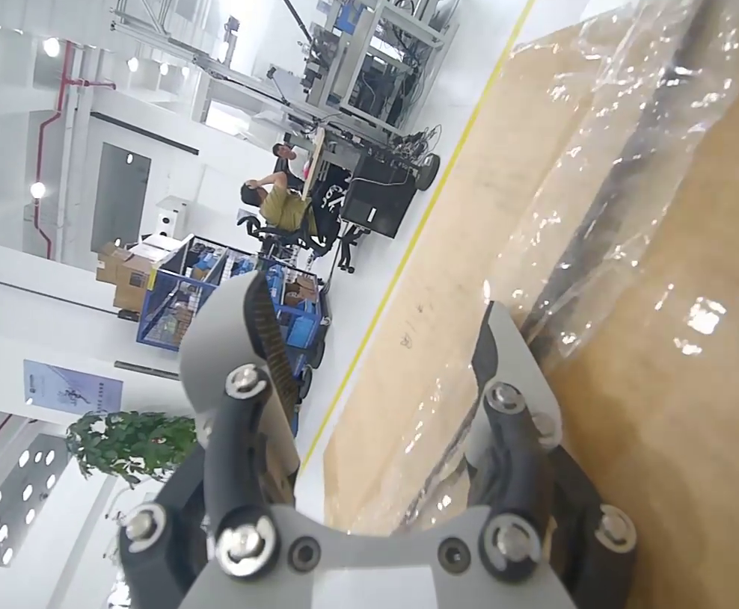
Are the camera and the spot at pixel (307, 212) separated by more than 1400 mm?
yes
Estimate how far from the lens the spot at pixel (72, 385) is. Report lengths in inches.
roughly 127.8 in
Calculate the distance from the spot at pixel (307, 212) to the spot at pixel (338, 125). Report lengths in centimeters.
roughly 84.2 cm
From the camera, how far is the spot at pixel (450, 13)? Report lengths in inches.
roughly 117.8 in
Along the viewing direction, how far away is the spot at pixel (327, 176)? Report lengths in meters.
roughly 3.186 m
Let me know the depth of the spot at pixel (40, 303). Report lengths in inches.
roughly 135.0 in
